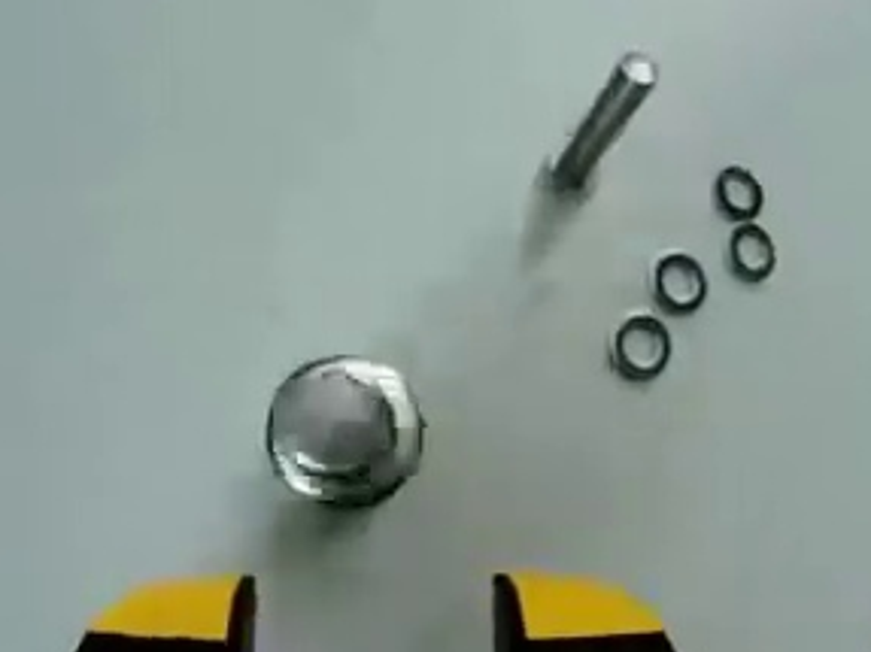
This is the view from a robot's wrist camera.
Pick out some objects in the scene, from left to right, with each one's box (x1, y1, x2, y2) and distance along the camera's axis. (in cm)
- silver metal bolt: [267, 358, 425, 506]; 14.7 cm
- silver metal bolt: [546, 52, 656, 194]; 12.3 cm
- metal ring: [607, 309, 674, 382]; 16.9 cm
- metal ring: [652, 252, 707, 315]; 17.4 cm
- metal ring: [713, 167, 765, 221]; 18.1 cm
- metal ring: [728, 221, 777, 282]; 17.6 cm

